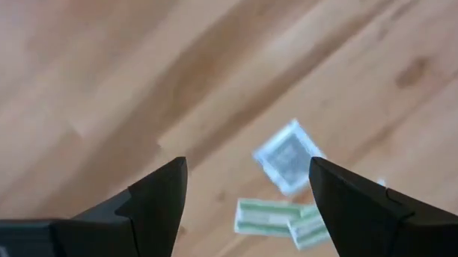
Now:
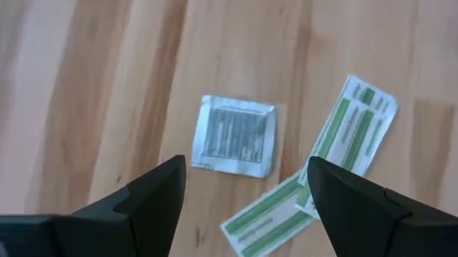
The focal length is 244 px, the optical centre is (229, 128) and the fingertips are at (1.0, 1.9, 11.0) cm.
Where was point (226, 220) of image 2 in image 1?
[244, 199]
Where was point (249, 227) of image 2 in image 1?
[253, 213]
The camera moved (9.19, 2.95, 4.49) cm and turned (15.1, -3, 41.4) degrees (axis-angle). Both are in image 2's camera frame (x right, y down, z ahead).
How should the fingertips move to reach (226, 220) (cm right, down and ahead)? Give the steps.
In image 1: (244, 199)
Lens distortion: small
Without the rotation = (244, 199) rotated by (-15.1, 3, -41.4) degrees = (331, 234)
Shift in x = 331 − 226 = 105 px
Pixels from centre = 331 − 229 = 102 px
Depth = (focal length × move right − pixels from centre × move ahead) / shift = (244 × 9.19 − 102 × 4.49) / 105 = (2242.36 − 457.98) / 105 = 1784.38 / 105 = 17.0 cm
Right of the camera = (x − centre x) × depth / focal length = (226 − 229) × 17.0 / 244 = -0.2 cm
Down from the camera = (y − centre y) × depth / focal length = (220 − 128) × 17.0 / 244 = 6.4 cm
Offset = (right, down, depth) − fingertips = (-0.2, 6.4, 17.0) − (1.0, 1.9, 11.0) = (-1.2, 4.5, 6.0) cm
If I closed now, would that point be between the fingertips? no
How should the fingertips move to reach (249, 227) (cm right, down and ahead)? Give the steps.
In image 1: (253, 213)
Lens distortion: small
Without the rotation = (253, 213) rotated by (-15.1, 3, -41.4) degrees = (350, 240)
Shift in x = 350 − 249 = 101 px
Pixels from centre = 350 − 229 = 121 px
Depth = (focal length × move right − pixels from centre × move ahead) / shift = (244 × 9.19 − 121 × 4.49) / 101 = (2242.36 − 543.29) / 101 = 1699.07 / 101 = 16.8 cm
Right of the camera = (x − centre x) × depth / focal length = (249 − 229) × 16.8 / 244 = 1.4 cm
Down from the camera = (y − centre y) × depth / focal length = (227 − 128) × 16.8 / 244 = 6.8 cm
Offset = (right, down, depth) − fingertips = (1.4, 6.8, 16.8) − (1.0, 1.9, 11.0) = (0.4, 4.9, 5.8) cm
If I closed now, would that point be between the fingertips? no
